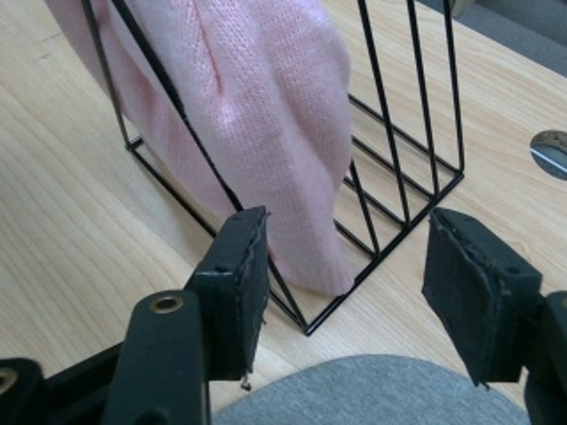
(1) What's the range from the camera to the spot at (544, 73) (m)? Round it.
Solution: It's 0.32 m away.
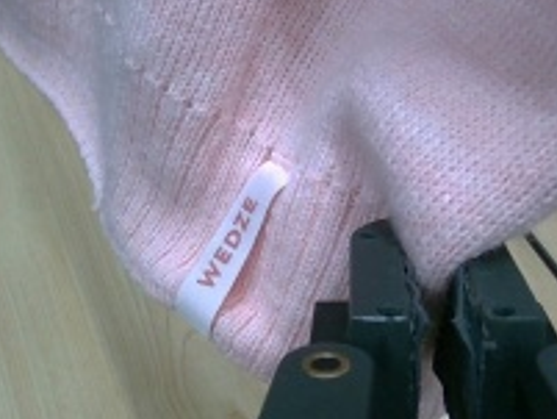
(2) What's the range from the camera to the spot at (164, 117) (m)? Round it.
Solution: It's 0.13 m away.
